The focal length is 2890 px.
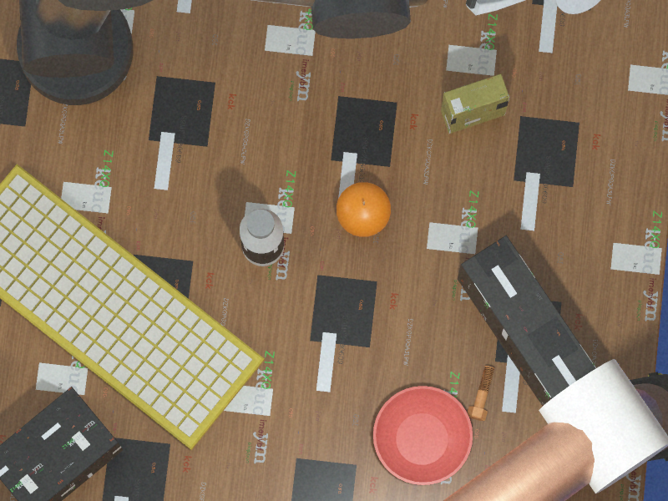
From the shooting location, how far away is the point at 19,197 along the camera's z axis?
128.26 inches

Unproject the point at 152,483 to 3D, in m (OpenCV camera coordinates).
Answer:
(-0.202, 0.258, 3.211)

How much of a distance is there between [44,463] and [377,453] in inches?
14.36

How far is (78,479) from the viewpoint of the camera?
3.163 metres

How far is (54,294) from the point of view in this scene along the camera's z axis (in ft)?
10.610

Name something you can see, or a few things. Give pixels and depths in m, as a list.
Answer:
- keyboard (116, 312): 3.232 m

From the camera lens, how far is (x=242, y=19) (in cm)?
331.2

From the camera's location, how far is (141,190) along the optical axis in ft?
10.741

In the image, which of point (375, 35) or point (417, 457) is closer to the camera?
point (375, 35)

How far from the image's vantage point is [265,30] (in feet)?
10.859

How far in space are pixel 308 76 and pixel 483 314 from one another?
34.2 cm

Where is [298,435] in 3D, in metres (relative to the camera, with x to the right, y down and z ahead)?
(-0.040, 0.206, 3.221)

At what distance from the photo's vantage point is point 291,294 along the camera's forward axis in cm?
325.2

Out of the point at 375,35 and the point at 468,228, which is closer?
the point at 375,35

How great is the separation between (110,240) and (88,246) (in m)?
0.026

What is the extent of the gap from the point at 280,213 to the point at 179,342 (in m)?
0.188

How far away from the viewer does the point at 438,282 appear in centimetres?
325.4
